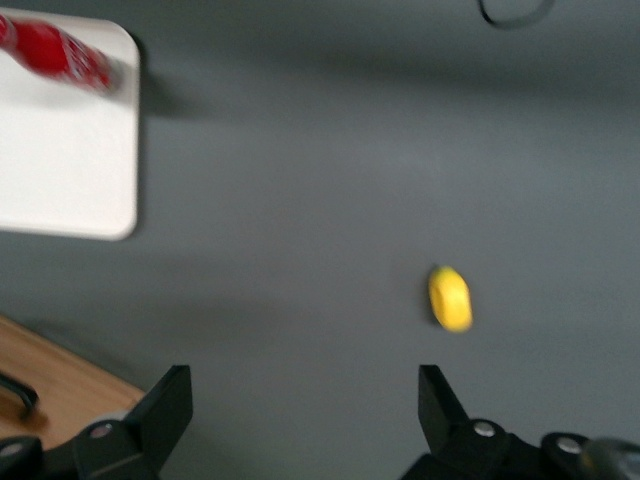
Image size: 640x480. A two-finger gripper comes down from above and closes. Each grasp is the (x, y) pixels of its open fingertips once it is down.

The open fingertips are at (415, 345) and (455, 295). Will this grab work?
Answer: No

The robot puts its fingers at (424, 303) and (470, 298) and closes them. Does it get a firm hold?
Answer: Yes

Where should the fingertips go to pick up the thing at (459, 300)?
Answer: [[425, 300], [470, 294]]

